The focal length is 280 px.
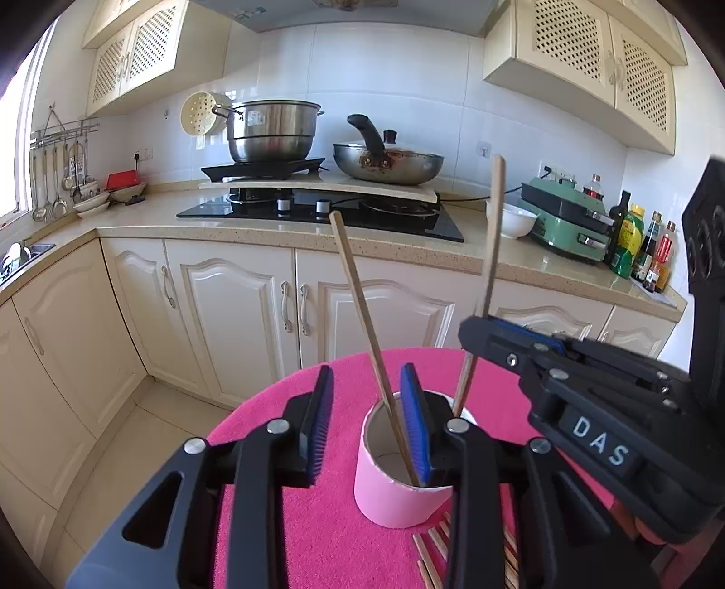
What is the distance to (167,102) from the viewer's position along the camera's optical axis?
833 mm

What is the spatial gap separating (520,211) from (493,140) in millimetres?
370

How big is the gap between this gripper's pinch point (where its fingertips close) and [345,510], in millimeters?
156

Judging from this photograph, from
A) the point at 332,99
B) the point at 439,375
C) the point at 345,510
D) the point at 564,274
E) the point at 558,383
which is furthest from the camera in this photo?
the point at 332,99

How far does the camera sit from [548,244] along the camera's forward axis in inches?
24.53

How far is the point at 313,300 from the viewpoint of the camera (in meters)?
0.614

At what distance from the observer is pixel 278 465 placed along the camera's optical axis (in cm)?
6.4

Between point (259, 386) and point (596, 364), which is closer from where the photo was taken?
point (596, 364)

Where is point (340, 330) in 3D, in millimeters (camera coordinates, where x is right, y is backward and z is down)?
(-59, -650, 64)

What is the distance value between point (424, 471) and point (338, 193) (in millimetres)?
721

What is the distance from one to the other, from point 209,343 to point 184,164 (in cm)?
92.1

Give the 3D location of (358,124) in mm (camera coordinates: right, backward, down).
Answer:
(-11, -392, -296)

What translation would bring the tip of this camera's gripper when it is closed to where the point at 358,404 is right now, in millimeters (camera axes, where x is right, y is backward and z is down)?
(-8, -167, 79)

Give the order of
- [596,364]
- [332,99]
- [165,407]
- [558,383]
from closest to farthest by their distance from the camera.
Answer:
[558,383], [596,364], [332,99], [165,407]

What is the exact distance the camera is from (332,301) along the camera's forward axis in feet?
1.998

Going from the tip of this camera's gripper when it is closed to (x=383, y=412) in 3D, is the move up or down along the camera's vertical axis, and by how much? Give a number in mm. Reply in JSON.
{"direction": "down", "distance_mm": 39}

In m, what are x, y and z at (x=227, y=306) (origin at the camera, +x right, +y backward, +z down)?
(-0.360, -0.667, 0.007)

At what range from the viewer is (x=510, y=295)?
1.752 feet

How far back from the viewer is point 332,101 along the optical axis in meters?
0.832

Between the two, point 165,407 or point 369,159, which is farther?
point 165,407

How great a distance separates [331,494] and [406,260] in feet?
1.384

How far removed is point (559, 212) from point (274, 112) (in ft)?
2.569

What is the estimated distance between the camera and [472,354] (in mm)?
133

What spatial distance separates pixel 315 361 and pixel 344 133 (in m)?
0.806

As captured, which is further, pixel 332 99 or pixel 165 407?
pixel 165 407

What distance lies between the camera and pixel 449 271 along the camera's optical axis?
529 millimetres

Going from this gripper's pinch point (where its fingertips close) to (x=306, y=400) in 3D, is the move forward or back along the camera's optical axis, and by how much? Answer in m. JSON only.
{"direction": "back", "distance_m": 0.037}
